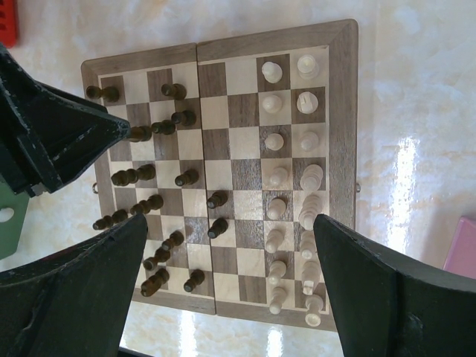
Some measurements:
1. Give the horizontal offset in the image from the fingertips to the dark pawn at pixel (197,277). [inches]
Approximately 1.6 in to the left.
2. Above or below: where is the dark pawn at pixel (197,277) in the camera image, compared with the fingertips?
In the camera image, the dark pawn at pixel (197,277) is below the fingertips.
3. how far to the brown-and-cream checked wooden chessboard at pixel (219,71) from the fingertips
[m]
Around 0.177 m to the brown-and-cream checked wooden chessboard at pixel (219,71).
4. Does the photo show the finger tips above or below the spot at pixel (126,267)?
The finger tips appear above the spot at pixel (126,267) in the photo.
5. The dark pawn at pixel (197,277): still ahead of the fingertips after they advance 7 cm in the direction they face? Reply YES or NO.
NO
